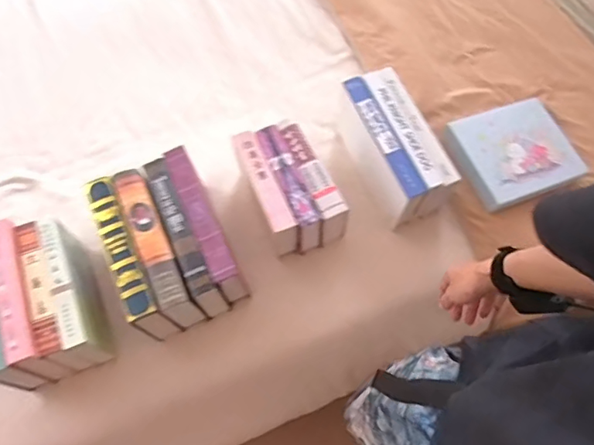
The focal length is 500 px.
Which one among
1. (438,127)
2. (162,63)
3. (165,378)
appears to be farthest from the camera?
(162,63)

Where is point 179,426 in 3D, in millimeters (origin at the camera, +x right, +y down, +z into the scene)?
(-238, 411, 1008)

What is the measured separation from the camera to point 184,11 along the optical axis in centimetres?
126.5

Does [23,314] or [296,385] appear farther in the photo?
[296,385]

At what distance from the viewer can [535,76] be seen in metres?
1.175

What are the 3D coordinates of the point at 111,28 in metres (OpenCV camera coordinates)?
(-0.462, -0.483, 1.249)

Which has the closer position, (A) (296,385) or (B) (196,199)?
(B) (196,199)

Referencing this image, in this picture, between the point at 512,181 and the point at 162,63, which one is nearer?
the point at 512,181

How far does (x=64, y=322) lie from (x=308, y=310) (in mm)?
459

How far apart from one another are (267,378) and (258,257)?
10.22 inches

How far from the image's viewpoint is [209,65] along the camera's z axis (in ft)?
3.972

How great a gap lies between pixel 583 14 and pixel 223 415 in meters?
1.294

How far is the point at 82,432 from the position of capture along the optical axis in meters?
0.922

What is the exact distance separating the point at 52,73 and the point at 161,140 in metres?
0.336

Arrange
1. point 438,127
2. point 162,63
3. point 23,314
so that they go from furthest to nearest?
point 162,63 > point 438,127 > point 23,314

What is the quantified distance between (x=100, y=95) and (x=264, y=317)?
660mm

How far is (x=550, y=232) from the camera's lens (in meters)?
0.353

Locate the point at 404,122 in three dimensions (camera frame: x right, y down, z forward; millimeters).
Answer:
(200, -187, 935)

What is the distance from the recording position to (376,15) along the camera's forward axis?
3.926 feet

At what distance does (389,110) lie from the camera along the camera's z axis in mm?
943

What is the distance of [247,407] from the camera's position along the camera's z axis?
105.5cm

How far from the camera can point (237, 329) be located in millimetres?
1001

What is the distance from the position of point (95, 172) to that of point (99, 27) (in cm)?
40.4
